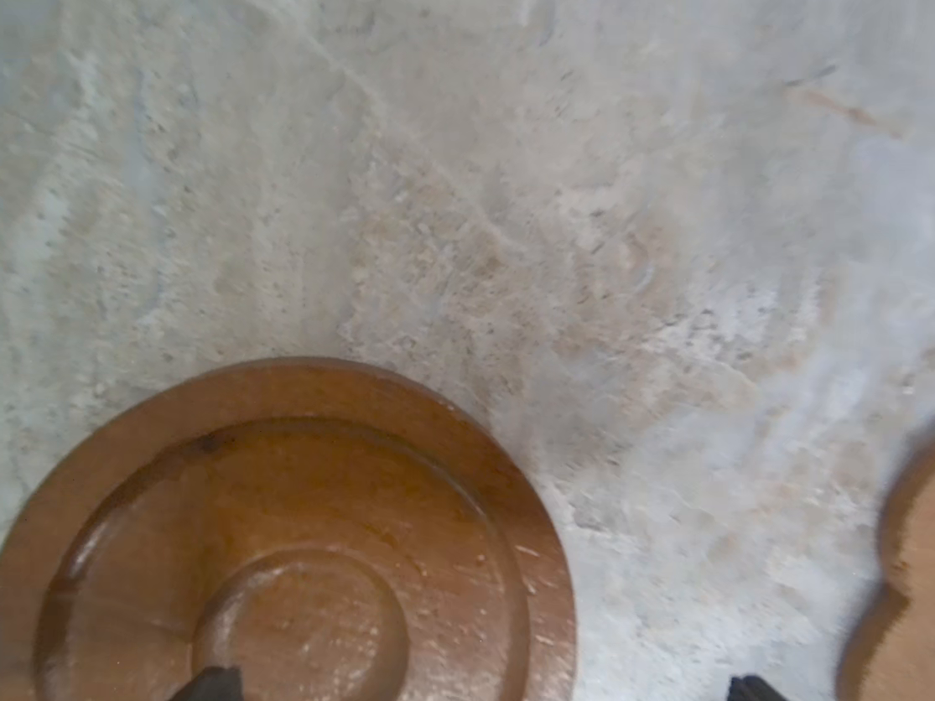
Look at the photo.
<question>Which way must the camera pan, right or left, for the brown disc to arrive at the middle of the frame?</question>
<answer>Left</answer>
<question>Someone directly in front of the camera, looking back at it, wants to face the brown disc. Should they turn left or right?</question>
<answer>Right</answer>
